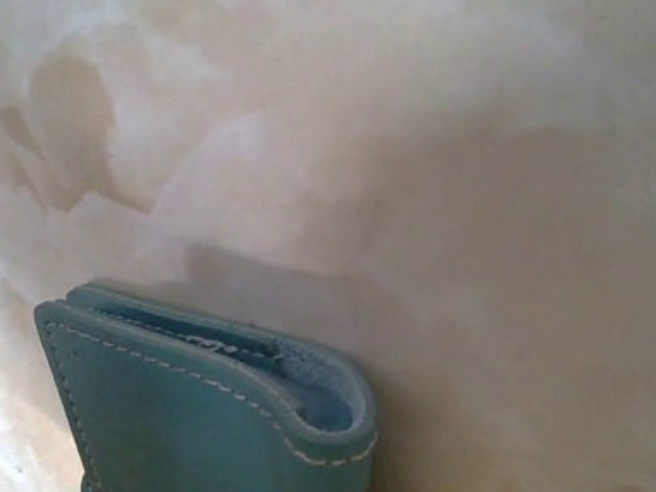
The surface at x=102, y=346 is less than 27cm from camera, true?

Yes.

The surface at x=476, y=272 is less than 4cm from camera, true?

No.

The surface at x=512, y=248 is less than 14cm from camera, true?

Yes.

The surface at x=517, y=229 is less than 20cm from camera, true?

Yes.

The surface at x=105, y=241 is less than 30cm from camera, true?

Yes.

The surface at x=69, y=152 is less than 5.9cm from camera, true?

No.

